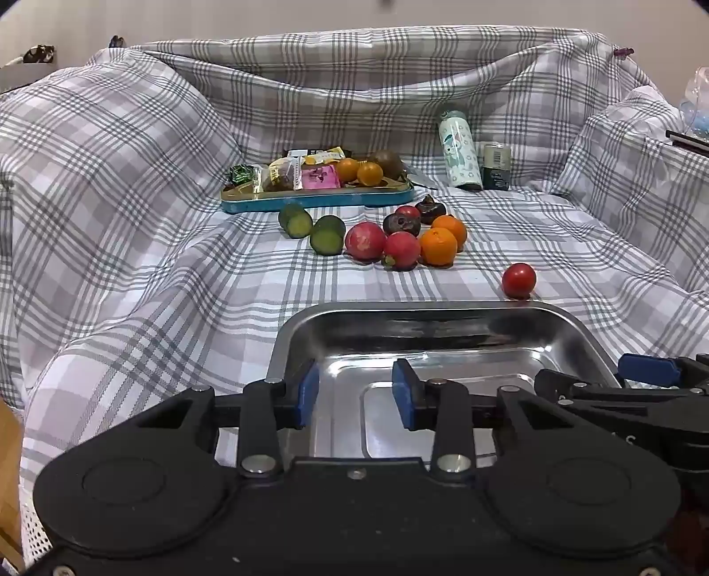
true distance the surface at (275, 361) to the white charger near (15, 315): not in view
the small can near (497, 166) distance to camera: 57.5 cm
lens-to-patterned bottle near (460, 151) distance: 56.7 cm
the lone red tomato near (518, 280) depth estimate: 28.4 cm
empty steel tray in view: yes
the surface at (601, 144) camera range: 44.6 cm
